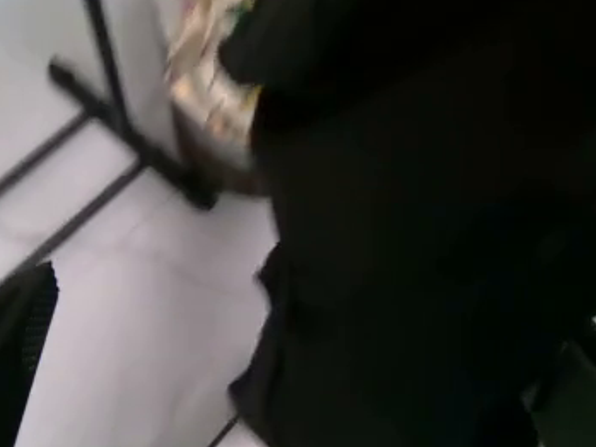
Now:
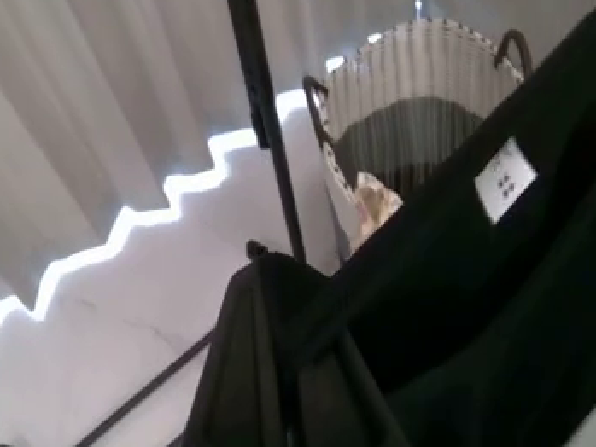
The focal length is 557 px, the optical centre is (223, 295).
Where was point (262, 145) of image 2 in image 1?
out of view
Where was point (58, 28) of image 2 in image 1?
out of view
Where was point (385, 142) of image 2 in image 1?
out of view
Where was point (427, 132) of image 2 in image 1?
out of view
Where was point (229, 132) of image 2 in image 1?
out of view
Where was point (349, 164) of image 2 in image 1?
out of view
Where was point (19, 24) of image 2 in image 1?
out of view
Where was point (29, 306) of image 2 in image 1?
out of view
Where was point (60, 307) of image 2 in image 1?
out of view
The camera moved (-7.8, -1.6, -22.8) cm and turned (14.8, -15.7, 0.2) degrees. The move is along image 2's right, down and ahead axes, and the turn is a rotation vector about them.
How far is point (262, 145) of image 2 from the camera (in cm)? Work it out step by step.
Same point in image 1: out of view, so can't triangulate
Estimated depth ≈ 91.6 cm
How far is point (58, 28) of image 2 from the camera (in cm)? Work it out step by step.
Same point in image 1: out of view, so can't triangulate
Estimated depth ≈ 107.5 cm
